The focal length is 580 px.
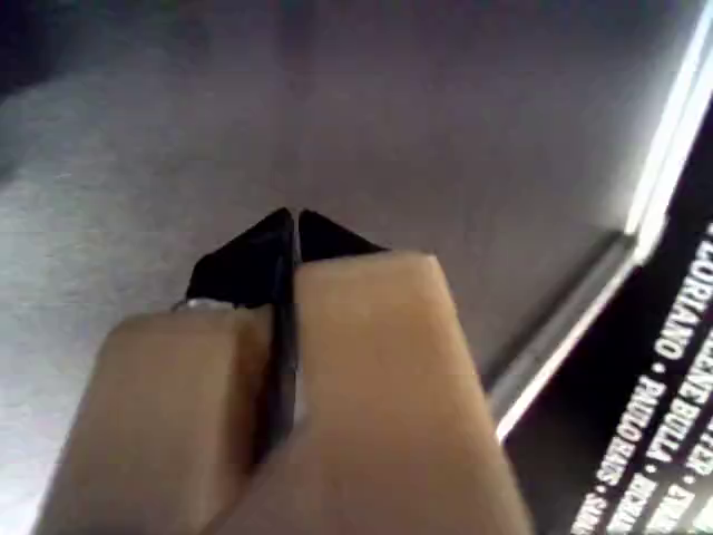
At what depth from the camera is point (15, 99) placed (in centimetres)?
15.3

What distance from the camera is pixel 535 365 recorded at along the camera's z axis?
43.7 centimetres

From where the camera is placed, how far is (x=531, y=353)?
1.441 feet

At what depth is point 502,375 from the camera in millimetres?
427
